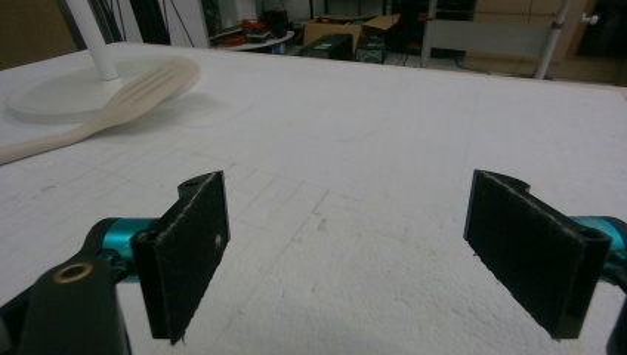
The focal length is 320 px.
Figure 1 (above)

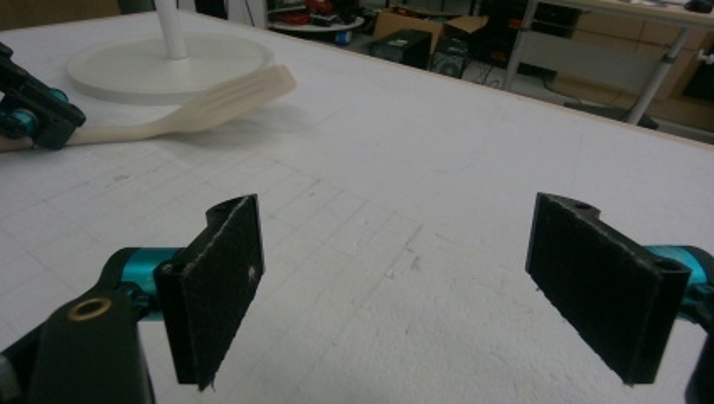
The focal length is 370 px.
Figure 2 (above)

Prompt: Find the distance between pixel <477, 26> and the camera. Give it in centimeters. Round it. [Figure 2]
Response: 242

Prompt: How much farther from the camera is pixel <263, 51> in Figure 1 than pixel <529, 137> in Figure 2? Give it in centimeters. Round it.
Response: 257

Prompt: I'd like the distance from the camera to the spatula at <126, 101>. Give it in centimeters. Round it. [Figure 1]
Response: 29

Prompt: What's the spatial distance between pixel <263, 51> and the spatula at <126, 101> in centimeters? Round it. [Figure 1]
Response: 283

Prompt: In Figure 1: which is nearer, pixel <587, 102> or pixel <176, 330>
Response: pixel <176, 330>

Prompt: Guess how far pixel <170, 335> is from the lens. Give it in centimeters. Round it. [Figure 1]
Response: 7

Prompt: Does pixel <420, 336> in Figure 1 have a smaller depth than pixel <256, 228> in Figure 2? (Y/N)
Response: N

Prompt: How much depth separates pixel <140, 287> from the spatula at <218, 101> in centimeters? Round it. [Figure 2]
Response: 22

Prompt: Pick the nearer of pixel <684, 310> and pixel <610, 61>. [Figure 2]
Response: pixel <684, 310>

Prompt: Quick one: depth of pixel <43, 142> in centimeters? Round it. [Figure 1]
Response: 27

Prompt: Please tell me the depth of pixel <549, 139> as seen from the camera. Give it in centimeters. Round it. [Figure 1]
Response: 25

